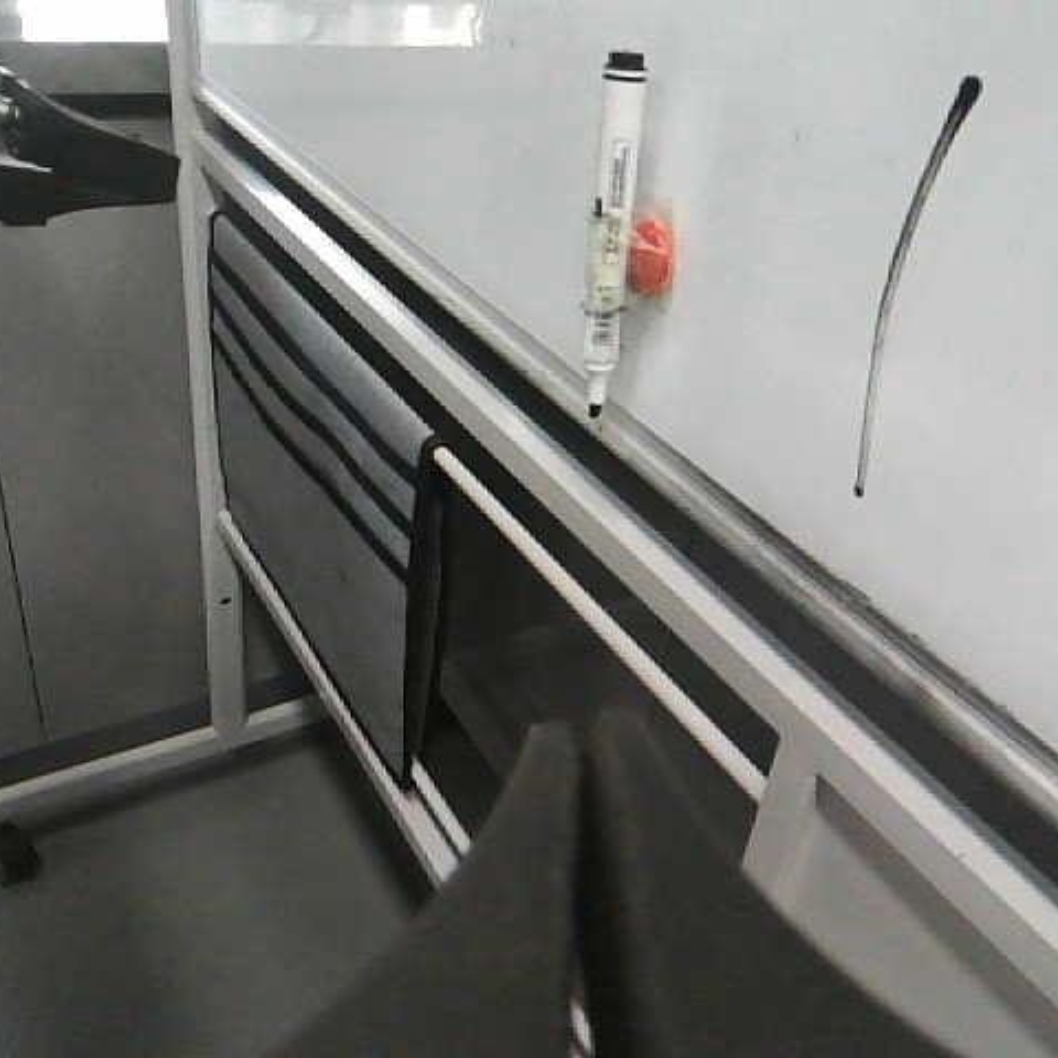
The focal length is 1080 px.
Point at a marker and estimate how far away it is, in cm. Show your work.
Pixel: (624, 71)
Endpoints: (593, 417), (627, 51)
Apparent size = sqrt((627 - 593)^2 + (417 - 51)^2) = 368 px
Actual size: about 13.7 cm
Distance = focal length * actual size / apparent size = 1080 * 13.7 / 368 = 40.2 cm
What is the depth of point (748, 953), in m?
0.071
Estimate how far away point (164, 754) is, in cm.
134.7
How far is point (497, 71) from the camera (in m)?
0.496
